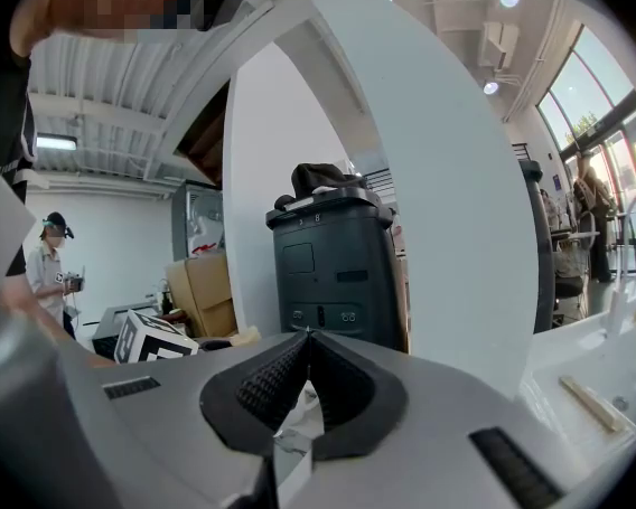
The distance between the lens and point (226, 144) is 819mm.
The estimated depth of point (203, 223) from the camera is 1415mm.
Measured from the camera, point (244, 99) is 862mm away.
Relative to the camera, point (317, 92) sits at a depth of 3584mm.
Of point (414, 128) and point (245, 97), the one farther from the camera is point (245, 97).
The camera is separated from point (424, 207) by 215mm.
